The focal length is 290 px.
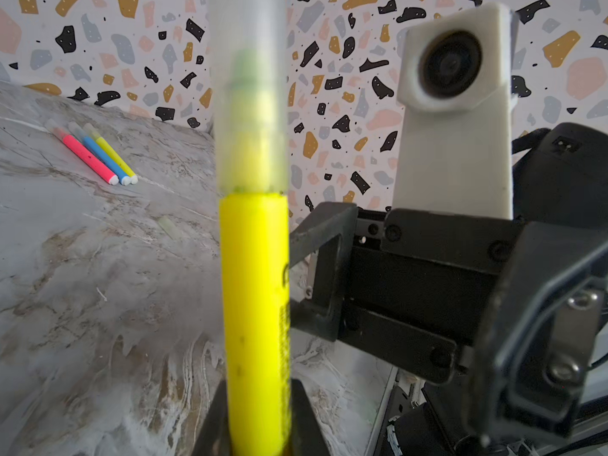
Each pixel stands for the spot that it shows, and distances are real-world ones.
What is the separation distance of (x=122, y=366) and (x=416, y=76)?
29.8 centimetres

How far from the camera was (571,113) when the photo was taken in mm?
573

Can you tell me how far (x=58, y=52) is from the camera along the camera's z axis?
0.46 meters

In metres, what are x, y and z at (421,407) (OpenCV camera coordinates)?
(0.149, 0.220, 0.395)

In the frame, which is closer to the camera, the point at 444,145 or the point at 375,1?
the point at 444,145

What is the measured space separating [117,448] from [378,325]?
0.22 m

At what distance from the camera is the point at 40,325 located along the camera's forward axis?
0.22 m

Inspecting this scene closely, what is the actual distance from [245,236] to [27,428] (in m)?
0.25

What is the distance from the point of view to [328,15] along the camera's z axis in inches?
27.72

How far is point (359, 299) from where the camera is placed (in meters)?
0.16

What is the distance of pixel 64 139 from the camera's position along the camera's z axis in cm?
38.3

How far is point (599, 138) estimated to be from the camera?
0.17 metres

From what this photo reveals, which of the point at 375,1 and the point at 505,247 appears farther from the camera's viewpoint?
the point at 375,1

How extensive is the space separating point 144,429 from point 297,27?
2.677ft

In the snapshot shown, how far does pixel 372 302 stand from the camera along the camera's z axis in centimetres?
15.3

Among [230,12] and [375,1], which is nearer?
[230,12]

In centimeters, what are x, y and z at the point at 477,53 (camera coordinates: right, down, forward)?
(6.4, -6.2, 12.2)

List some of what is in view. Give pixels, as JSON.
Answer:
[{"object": "translucent cap", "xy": [248, 100]}]
